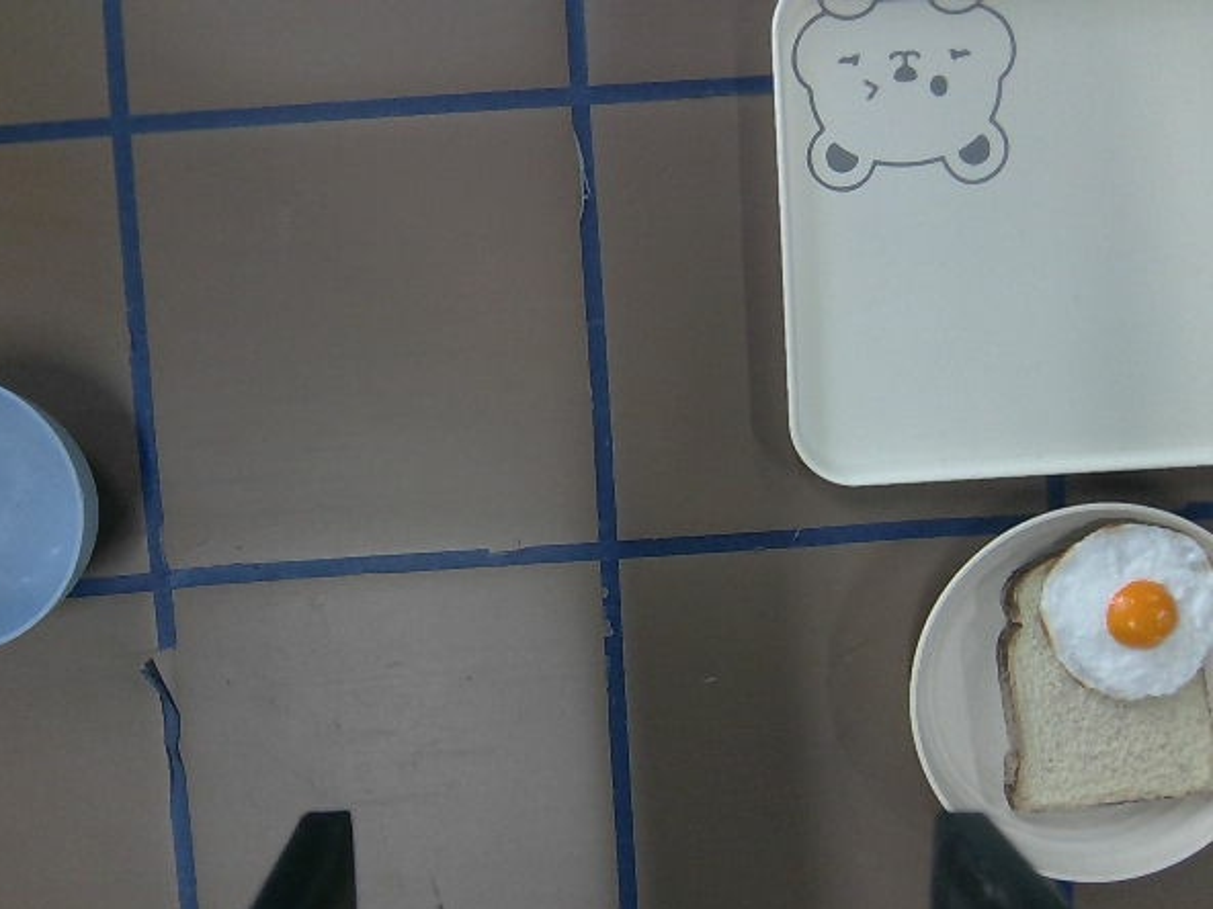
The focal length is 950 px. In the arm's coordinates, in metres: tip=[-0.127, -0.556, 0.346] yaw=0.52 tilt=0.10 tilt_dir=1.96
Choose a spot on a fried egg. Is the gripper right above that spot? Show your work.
Fried egg: at (1127, 594)
Going straight down, the gripper lands at: (584, 591)
Error right in the picture ≈ 0.274 m
Error up in the picture ≈ -0.005 m
Picture right, in the arm's axes = (cos(yaw), sin(yaw)) = (cos(0.52), sin(0.52)) = (0.868, 0.497)
Picture up, in the arm's axes = (-sin(yaw), cos(yaw)) = (-0.497, 0.868)
Move = error right * picture right + error up * picture up = 0.274 * (0.868, 0.497) + (-0.005) * (-0.497, 0.868) = (0.240, 0.132) m
Goal = tip + move = (-0.127, -0.556) + (0.240, 0.132) = (0.113, -0.424) m
Distance to move = sqrt(0.240^2 + 0.132^2) = 0.274 m
Lined up (within 0.02 m)? 0.274 >= 0.02, so no
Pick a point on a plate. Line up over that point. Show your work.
Plate: at (955, 705)
Going straight down, the gripper lands at: (584, 591)
Error right in the picture ≈ 0.196 m
Error up in the picture ≈ -0.065 m
Picture right, in the arm's axes = (cos(yaw), sin(yaw)) = (cos(0.52), sin(0.52)) = (0.868, 0.497)
Picture up, in the arm's axes = (-sin(yaw), cos(yaw)) = (-0.497, 0.868)
Move = error right * picture right + error up * picture up = 0.196 * (0.868, 0.497) + (-0.065) * (-0.497, 0.868) = (0.202, 0.041) m
Goal = tip + move = (-0.127, -0.556) + (0.202, 0.041) = (0.075, -0.515) m
Distance to move = sqrt(0.202^2 + 0.041^2) = 0.206 m
Lined up before the move (within 0.02 m)? 0.206 >= 0.02, so no
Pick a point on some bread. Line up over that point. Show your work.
Bread: at (1086, 748)
Going straight down, the gripper lands at: (584, 591)
Error right in the picture ≈ 0.258 m
Error up in the picture ≈ -0.085 m
Picture right, in the arm's axes = (cos(yaw), sin(yaw)) = (cos(0.52), sin(0.52)) = (0.868, 0.497)
Picture up, in the arm's axes = (-sin(yaw), cos(yaw)) = (-0.497, 0.868)
Move = error right * picture right + error up * picture up = 0.258 * (0.868, 0.497) + (-0.085) * (-0.497, 0.868) = (0.266, 0.054) m
Goal = tip + move = (-0.127, -0.556) + (0.266, 0.054) = (0.139, -0.502) m
Distance to move = sqrt(0.266^2 + 0.054^2) = 0.271 m
Lined up before the move (within 0.02 m)? 0.271 >= 0.02, so no
